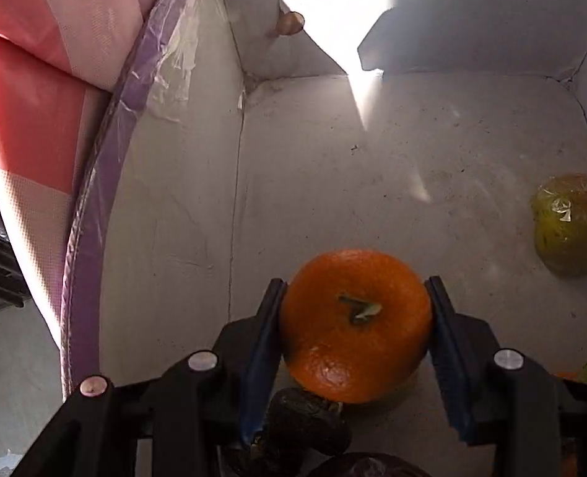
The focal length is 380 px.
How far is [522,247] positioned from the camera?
18.8 centimetres

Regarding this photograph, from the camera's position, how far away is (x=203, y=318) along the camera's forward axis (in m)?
0.177

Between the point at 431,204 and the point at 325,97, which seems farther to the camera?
the point at 325,97

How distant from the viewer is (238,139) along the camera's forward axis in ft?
0.759

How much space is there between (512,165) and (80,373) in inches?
9.40

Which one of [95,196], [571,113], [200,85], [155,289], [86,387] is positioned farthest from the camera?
[571,113]

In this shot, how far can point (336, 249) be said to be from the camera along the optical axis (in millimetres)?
208

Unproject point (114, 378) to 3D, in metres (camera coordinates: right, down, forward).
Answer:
(-0.059, 0.046, 0.108)

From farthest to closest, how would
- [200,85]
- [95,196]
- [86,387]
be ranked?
1. [200,85]
2. [95,196]
3. [86,387]

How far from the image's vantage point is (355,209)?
21.2 centimetres

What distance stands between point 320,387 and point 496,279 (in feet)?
0.449

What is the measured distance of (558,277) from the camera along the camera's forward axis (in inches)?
7.02

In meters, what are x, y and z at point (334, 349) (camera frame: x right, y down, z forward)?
(0.010, 0.028, 0.093)

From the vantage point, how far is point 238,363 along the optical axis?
8.6 centimetres

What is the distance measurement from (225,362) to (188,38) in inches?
5.29

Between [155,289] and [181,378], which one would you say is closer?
[181,378]

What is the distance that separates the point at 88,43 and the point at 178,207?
0.079 meters

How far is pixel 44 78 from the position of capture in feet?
0.284

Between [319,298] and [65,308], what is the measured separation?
0.073m

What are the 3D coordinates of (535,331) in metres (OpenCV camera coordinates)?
(0.129, 0.055, 0.173)

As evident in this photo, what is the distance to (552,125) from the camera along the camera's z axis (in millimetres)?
204

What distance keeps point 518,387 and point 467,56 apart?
22.3 centimetres

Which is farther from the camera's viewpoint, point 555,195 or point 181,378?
point 555,195
